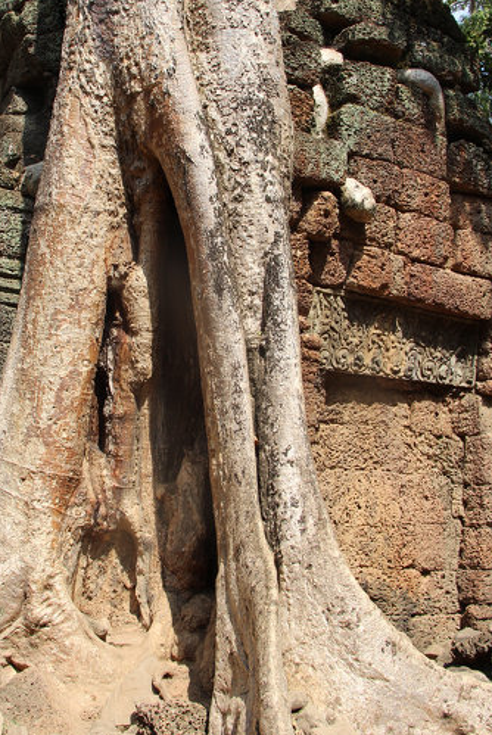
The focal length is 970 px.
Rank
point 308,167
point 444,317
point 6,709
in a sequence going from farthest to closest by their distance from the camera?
point 444,317
point 308,167
point 6,709

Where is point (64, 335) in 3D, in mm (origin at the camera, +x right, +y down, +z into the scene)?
(-607, -108, 3201)

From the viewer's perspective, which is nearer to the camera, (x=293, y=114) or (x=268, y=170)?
(x=268, y=170)

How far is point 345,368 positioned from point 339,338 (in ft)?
0.49

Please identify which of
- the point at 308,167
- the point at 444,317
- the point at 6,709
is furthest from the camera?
the point at 444,317

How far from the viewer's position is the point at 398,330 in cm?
495

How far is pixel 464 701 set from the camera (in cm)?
290

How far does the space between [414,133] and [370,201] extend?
2.04 feet

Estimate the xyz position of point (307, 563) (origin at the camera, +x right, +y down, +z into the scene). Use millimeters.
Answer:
(182, 589, 3001)

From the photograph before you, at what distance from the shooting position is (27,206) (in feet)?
14.3

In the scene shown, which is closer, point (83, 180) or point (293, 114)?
point (83, 180)

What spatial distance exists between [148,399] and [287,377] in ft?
1.82

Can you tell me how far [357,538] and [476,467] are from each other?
91 cm

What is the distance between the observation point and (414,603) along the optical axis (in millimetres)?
4883

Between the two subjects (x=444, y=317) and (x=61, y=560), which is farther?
(x=444, y=317)

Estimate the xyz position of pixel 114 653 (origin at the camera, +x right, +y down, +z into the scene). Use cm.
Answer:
(-42, 91, 315)

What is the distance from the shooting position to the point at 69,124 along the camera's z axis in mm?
3417

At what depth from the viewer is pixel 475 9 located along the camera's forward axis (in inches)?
719

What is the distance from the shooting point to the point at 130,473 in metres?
3.36

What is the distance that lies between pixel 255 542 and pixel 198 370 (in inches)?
33.1

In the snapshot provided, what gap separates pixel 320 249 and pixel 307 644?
2.08 metres

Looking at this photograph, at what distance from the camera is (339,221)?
454 cm

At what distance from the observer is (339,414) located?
4.69 metres
